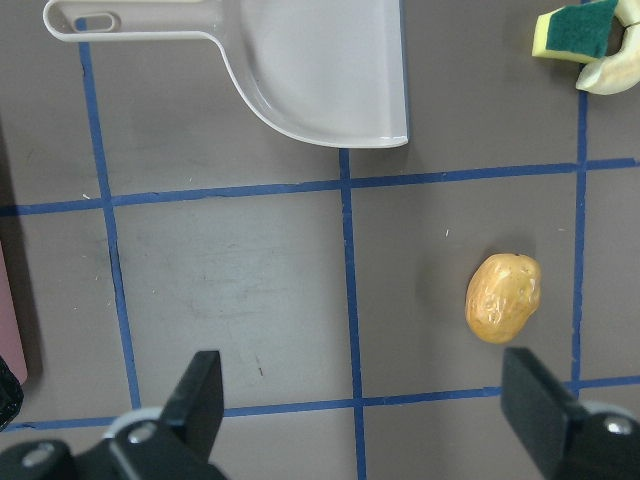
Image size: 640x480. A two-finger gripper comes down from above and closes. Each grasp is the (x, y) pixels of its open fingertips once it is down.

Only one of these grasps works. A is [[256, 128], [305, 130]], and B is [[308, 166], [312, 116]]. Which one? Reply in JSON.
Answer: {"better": "B", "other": "slips"}

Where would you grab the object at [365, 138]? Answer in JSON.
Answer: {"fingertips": [[309, 155], [314, 128]]}

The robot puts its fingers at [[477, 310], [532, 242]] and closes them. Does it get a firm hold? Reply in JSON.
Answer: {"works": false, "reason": "finger_hits_object"}

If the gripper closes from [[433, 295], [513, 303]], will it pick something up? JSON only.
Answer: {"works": false, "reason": "finger_hits_object"}

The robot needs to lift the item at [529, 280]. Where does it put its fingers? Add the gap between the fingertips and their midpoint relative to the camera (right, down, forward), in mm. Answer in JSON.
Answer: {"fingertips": [[460, 293], [542, 289]], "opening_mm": 81, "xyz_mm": [171, 52, 461]}

